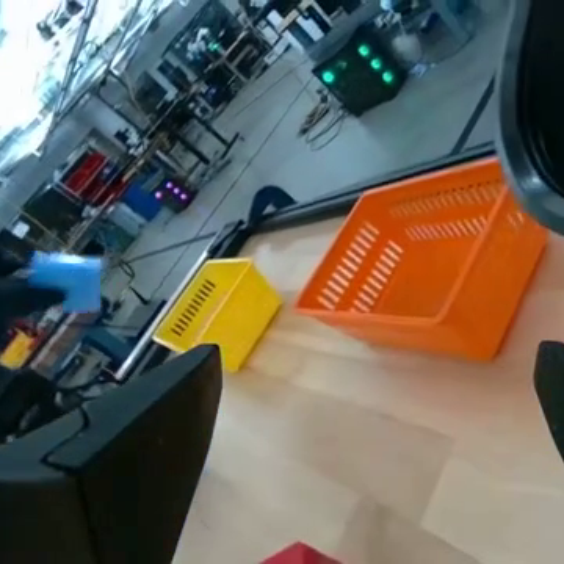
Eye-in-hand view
0.5 m forward along the gripper axis — would that still leave it short of the orange tray at pixel (x=426, y=268)? Answer: no
Report the depth value at the container at pixel (x=224, y=307). Answer in meters. Reply in plain English. Answer: It's 0.477 m away.
Looking down from my wrist, is the orange tray at pixel (x=426, y=268) off to my left? Answer: no
